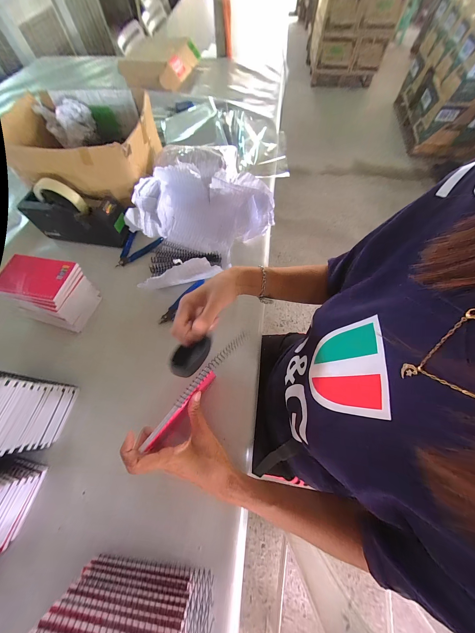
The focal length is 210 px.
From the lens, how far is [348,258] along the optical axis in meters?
0.32

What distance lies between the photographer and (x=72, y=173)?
41.8cm

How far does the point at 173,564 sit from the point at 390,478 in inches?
11.84

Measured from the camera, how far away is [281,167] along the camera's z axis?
61.8cm

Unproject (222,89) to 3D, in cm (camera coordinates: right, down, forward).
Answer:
(-5.6, -86.8, 78.8)

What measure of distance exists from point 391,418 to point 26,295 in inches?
20.60

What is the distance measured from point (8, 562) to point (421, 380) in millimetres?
527

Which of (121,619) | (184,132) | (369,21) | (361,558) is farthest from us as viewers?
(369,21)

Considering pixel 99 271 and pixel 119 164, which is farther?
pixel 99 271

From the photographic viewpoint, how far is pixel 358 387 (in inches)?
8.71

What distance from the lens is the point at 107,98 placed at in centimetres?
49.9

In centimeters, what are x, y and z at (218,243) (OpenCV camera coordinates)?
(-4.5, -17.5, 49.8)

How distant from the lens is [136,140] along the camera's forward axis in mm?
430

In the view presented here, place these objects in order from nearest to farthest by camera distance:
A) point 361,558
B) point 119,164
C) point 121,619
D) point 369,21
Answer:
point 121,619 → point 361,558 → point 119,164 → point 369,21

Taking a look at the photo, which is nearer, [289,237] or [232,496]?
[232,496]

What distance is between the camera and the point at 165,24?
1.37 m

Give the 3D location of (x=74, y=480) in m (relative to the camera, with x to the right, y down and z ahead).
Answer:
(-0.243, 0.244, 0.318)

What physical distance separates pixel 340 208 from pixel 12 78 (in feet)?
6.66

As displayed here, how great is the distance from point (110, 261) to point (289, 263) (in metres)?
1.14

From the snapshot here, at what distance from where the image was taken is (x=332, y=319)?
0.919ft

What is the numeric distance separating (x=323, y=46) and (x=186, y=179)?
2.48 metres

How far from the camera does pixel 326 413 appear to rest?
0.803 feet

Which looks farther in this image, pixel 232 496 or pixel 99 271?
pixel 99 271
